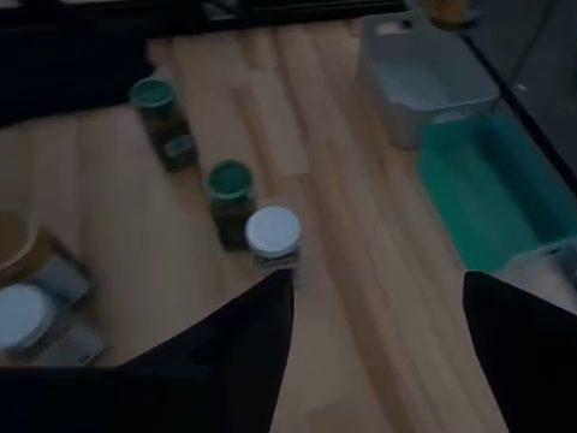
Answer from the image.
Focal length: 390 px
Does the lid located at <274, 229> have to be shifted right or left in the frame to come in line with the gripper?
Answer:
right
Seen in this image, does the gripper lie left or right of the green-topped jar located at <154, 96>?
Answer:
right
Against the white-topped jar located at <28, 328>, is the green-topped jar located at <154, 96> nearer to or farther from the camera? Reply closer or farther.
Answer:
farther
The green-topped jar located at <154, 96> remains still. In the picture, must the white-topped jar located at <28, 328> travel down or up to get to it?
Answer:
up
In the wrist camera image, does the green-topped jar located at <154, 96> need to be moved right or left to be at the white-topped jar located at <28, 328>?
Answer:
left
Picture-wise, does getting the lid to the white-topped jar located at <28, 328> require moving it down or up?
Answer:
down
